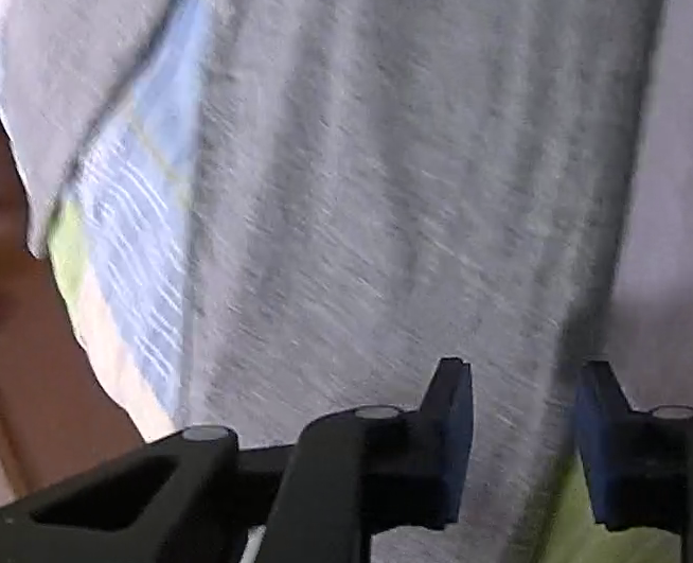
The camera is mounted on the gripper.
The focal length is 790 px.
(1) Estimate the true distance between the spot at pixel column 179, row 482 and the spot at pixel column 413, row 259. Answer in a sentence.
Solution: The spot at pixel column 179, row 482 and the spot at pixel column 413, row 259 are 11.4cm apart.
(2) Nearer to camera: the spot at pixel column 413, row 259, or the spot at pixel column 179, row 482? Answer in a sentence.
Solution: Of the spot at pixel column 413, row 259 and the spot at pixel column 179, row 482, the camera is closer to the spot at pixel column 179, row 482.
(3) So which is further, the spot at pixel column 480, row 305 or the spot at pixel column 320, row 398? Answer in a sentence.
Solution: Comparing the spot at pixel column 320, row 398 and the spot at pixel column 480, row 305, the more distant object is the spot at pixel column 320, row 398.
(4) In this picture, how far from the camera is the spot at pixel column 605, row 317? Answer in a sentence.
Solution: Relative to the camera, the spot at pixel column 605, row 317 sits at a depth of 15.6cm.
(5) Estimate how far from the lens the spot at pixel column 563, row 546 is. Answer in a sentence.
Solution: Relative to the camera, the spot at pixel column 563, row 546 sits at a depth of 16.7cm.
